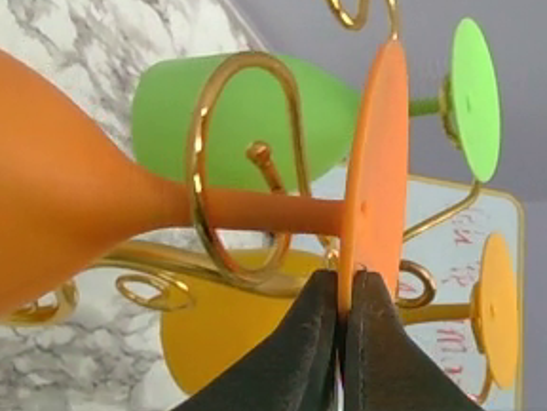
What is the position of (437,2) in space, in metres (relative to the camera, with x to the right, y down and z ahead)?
(0.164, -0.202, 0.724)

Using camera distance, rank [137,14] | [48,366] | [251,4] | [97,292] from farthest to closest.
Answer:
[251,4], [137,14], [97,292], [48,366]

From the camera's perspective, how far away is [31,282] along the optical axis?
14.2cm

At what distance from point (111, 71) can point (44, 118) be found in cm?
51.0

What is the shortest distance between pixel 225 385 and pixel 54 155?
6.3cm

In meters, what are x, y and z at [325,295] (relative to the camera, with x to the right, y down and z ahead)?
(0.009, 0.015, 0.128)

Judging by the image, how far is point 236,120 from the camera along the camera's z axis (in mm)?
359

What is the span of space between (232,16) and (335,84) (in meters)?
0.45

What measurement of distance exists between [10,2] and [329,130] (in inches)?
11.80

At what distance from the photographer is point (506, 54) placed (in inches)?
30.16

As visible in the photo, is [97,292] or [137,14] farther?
[137,14]

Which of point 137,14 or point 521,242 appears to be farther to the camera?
point 521,242

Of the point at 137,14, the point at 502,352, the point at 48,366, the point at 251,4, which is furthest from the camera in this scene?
the point at 251,4

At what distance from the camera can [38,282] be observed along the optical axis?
143 mm

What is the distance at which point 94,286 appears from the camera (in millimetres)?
602

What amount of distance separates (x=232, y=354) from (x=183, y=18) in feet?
1.40

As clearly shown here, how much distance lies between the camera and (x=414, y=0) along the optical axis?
73.0cm

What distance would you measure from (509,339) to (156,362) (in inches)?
14.69

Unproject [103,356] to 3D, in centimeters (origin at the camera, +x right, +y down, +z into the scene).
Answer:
(-13.0, 11.7, 60.7)

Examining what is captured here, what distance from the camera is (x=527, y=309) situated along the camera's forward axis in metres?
0.97

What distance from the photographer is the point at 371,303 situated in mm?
122

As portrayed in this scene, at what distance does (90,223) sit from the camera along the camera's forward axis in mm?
139
